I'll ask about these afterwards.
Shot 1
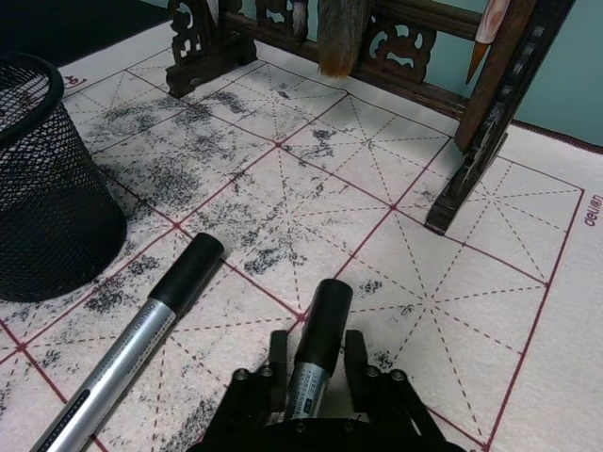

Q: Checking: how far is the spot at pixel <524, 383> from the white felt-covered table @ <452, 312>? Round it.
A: 0.04 metres
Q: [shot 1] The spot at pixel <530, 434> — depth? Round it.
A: 0.16 metres
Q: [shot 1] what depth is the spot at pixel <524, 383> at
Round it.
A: 0.18 metres
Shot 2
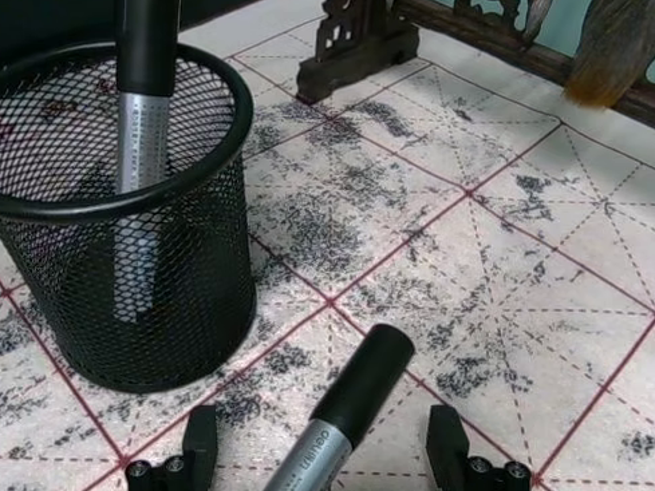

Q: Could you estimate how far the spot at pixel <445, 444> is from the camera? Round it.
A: 0.15 metres
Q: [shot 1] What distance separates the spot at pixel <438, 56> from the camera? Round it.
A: 0.31 metres
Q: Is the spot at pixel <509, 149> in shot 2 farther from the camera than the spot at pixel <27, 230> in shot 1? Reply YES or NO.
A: YES
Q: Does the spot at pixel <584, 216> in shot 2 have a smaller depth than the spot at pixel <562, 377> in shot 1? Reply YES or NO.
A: NO
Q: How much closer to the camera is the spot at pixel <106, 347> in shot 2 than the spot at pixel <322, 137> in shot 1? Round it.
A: 0.12 metres
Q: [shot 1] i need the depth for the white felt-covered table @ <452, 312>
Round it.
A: 0.20 metres
